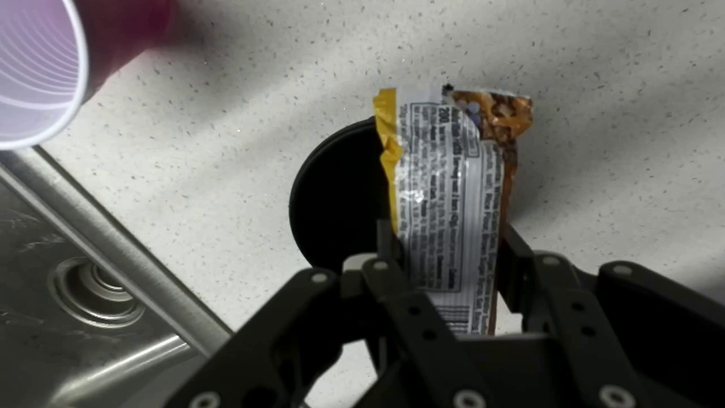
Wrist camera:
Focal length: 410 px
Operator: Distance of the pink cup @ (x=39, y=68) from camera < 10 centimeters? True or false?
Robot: false
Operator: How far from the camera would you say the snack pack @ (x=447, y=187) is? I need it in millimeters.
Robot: Maybe 136 millimeters.
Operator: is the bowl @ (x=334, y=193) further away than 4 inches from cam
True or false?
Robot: true
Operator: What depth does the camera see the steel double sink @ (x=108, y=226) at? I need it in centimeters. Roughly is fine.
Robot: 32 centimeters from the camera.
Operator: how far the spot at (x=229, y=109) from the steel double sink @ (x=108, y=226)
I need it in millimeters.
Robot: Looks like 144 millimeters.
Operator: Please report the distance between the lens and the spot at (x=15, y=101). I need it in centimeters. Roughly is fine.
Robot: Depth: 18 centimeters.
